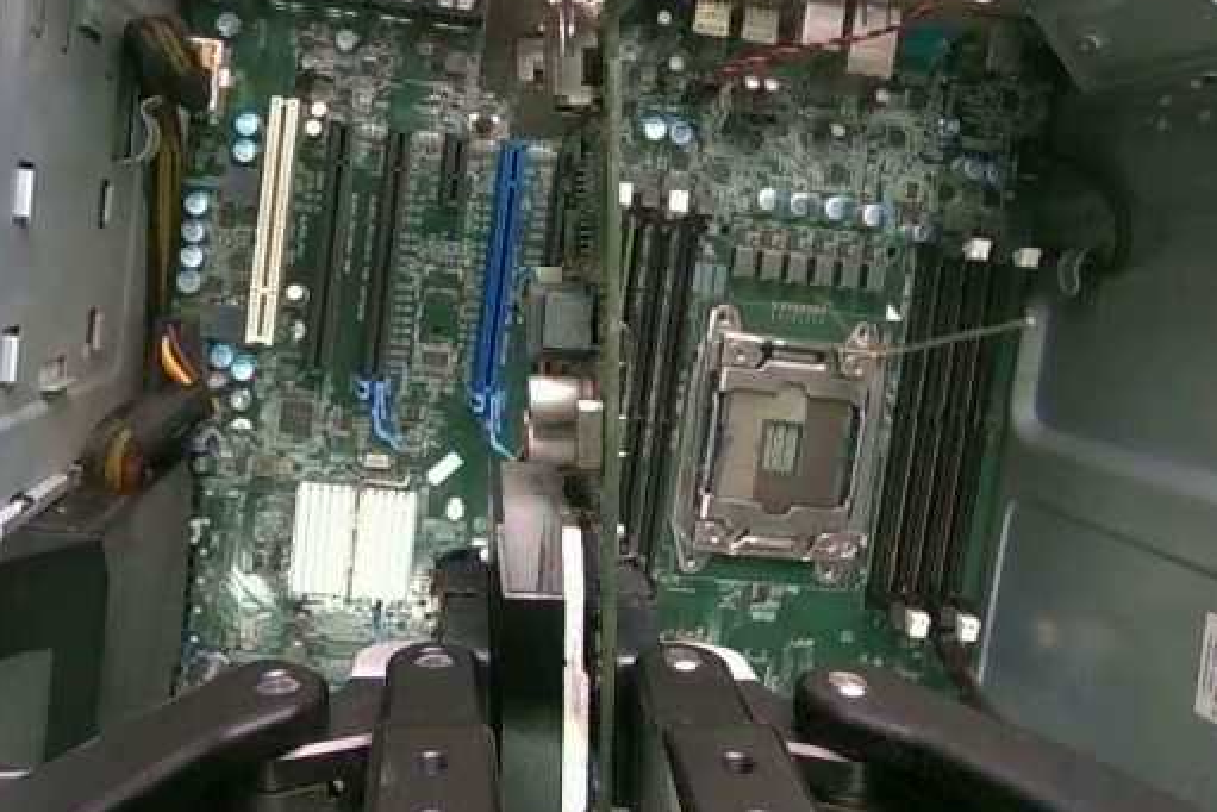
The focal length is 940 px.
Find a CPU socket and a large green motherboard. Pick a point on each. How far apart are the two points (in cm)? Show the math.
CPU socket: pixel (779, 446), depth ≈ 35.7 cm
Large green motherboard: pixel (822, 198), depth ≈ 35.3 cm
Difference in the image plane ≈ 9.5 cm
Depth difference = 35.7 - 35.3 = 0.4 cm
Total distance = √(difference in the image plane² + depth difference²) = √(9.5² + 0.4²) = 9.5 cm
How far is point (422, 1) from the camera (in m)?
0.321
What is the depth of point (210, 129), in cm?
33.1
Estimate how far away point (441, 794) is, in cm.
7.9
